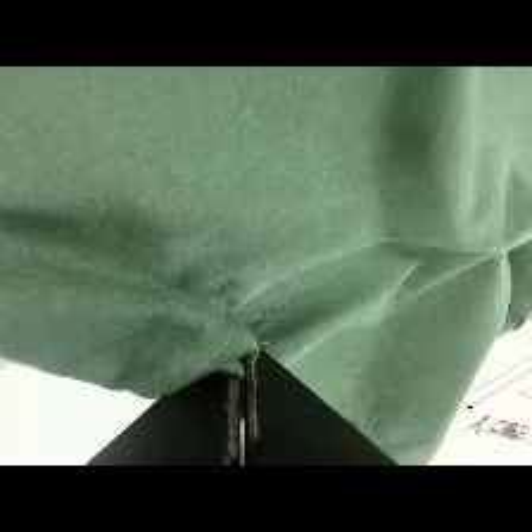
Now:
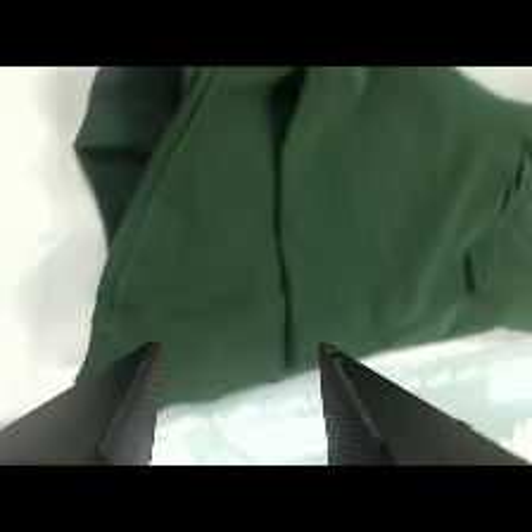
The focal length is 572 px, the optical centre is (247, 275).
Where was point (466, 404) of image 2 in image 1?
out of view
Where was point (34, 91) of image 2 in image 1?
out of view
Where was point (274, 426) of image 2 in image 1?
out of view
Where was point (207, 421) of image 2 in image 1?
out of view
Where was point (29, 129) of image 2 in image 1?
out of view
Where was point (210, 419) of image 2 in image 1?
out of view
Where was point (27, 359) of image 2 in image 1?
out of view
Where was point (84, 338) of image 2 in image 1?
out of view
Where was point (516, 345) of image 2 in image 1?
out of view
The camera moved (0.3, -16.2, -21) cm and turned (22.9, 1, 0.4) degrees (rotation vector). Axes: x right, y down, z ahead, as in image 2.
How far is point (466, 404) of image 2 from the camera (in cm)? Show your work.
Match in image 1: out of view, so can't triangulate
Depth by eye ≈ 43.4 cm
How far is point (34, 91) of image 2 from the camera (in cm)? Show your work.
Match in image 1: out of view, so can't triangulate
Depth by eye ≈ 20.7 cm
